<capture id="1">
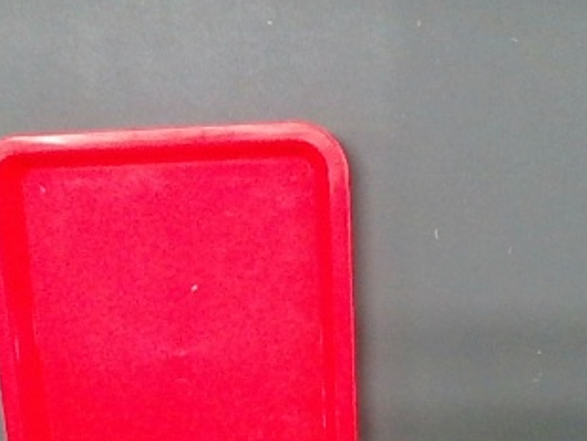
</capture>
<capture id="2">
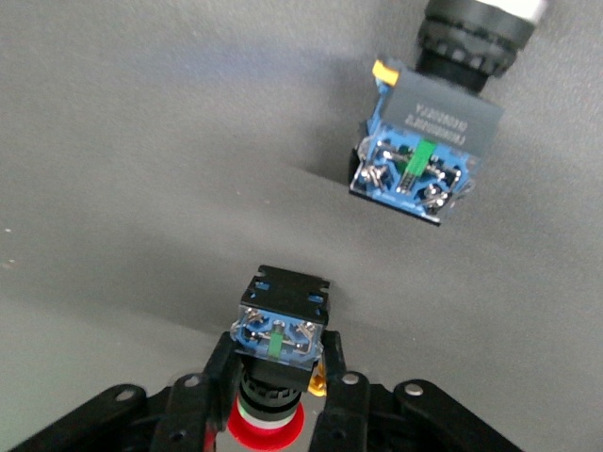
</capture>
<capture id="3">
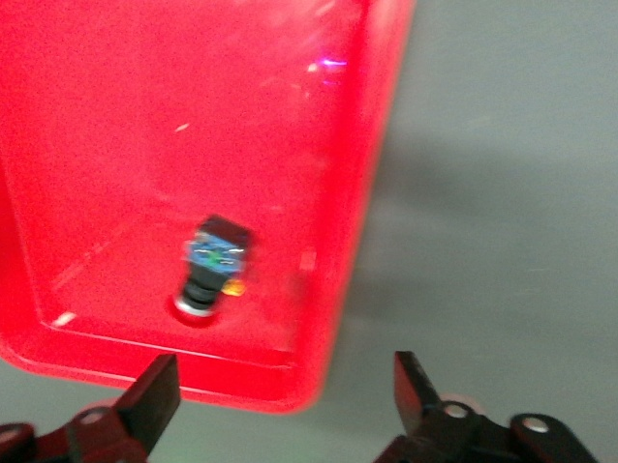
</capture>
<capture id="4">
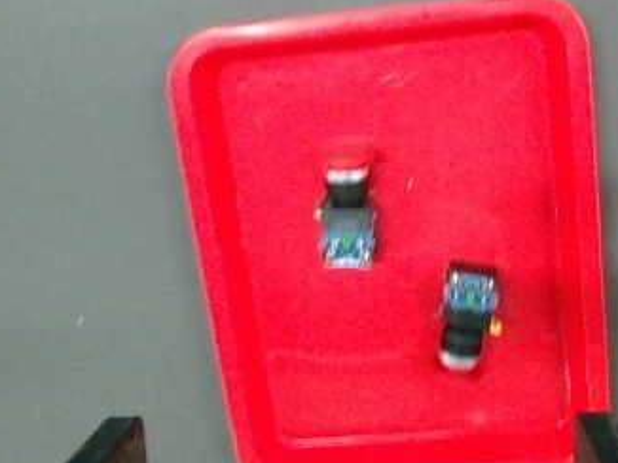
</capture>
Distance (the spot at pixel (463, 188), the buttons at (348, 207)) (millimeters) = 81
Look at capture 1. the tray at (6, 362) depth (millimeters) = 541
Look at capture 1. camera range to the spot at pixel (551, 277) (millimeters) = 530
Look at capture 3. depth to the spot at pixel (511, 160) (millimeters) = 229
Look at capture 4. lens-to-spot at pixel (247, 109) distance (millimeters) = 501
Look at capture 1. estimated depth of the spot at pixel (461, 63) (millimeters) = 519
